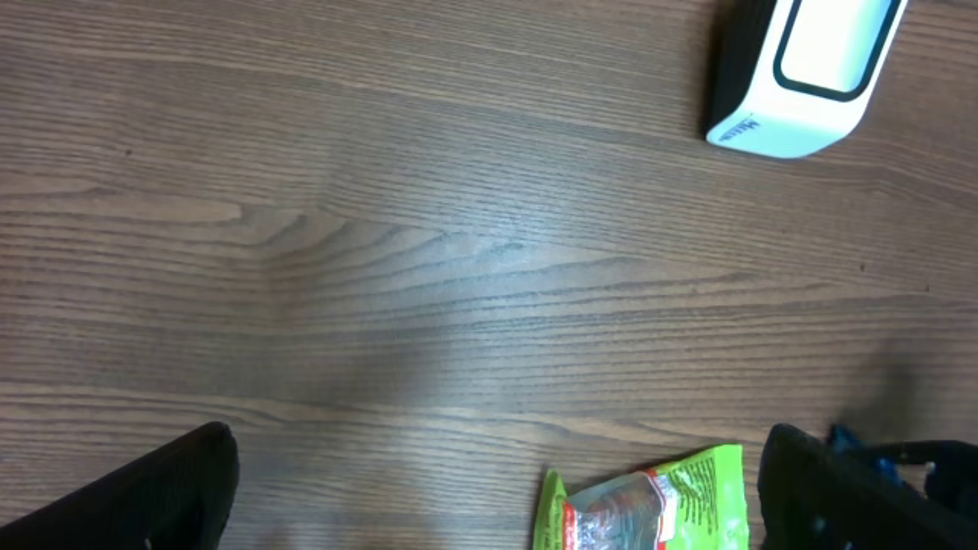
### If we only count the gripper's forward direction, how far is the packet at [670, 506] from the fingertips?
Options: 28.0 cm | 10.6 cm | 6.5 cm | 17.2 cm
17.2 cm

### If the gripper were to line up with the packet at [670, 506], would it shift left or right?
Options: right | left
right

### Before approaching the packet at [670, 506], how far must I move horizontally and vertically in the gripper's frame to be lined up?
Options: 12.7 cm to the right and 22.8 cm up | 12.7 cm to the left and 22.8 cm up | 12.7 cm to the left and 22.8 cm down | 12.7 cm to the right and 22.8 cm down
12.7 cm to the right and 22.8 cm down

